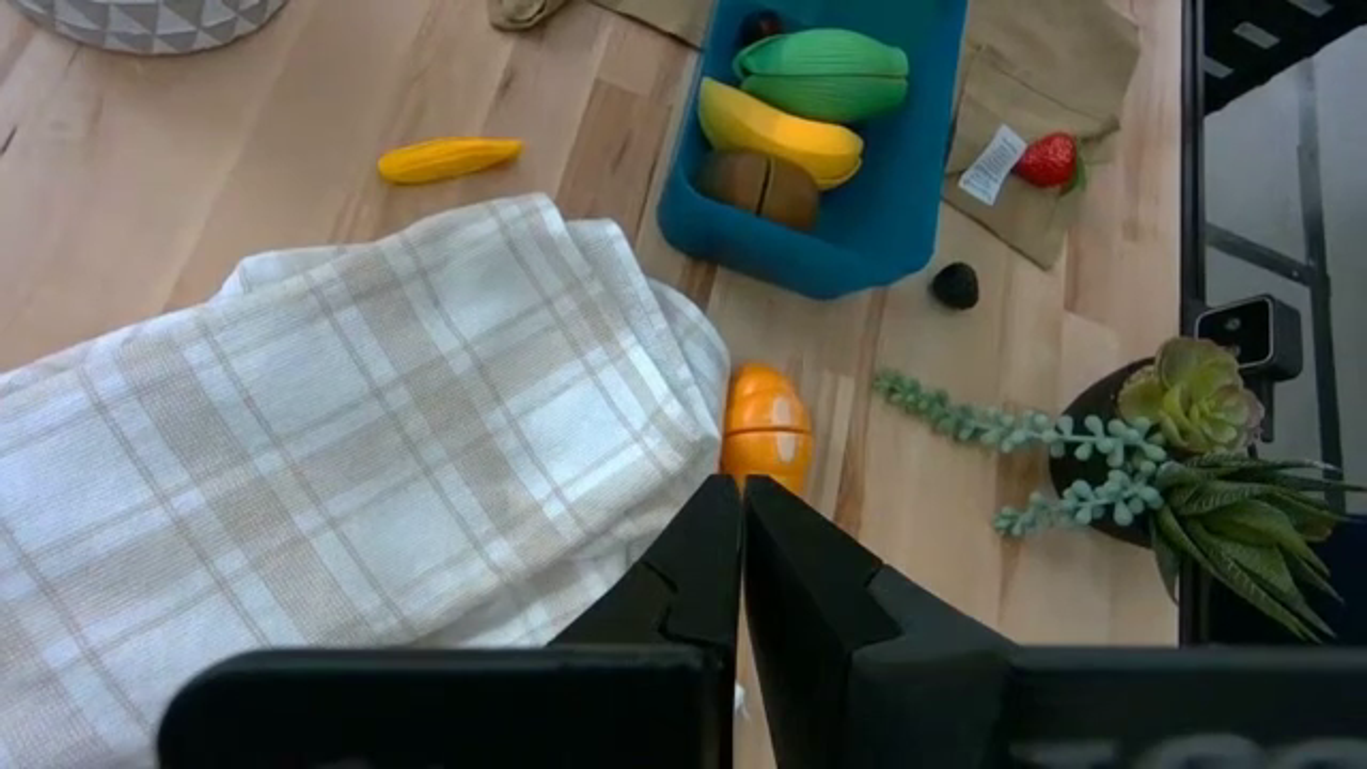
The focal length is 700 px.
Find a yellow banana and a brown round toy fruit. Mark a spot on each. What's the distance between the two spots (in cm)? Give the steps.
Yellow banana: at (443, 159), depth: about 31.4 cm
Brown round toy fruit: at (757, 182), depth: about 31.9 cm
Gap across the image: about 14.4 cm
Depth gap = 31.9 - 31.4 = 0.5 cm
Distance = sqrt(gap across the image^2 + depth gap^2) = sqrt(14.4^2 + 0.5^2) = 14.4 cm
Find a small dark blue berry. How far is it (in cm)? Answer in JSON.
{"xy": [955, 280], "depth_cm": 38.4}
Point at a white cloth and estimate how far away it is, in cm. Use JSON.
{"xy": [368, 458], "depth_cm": 26.6}
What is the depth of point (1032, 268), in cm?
42.2
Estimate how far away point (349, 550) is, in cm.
25.6
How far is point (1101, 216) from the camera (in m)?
0.450
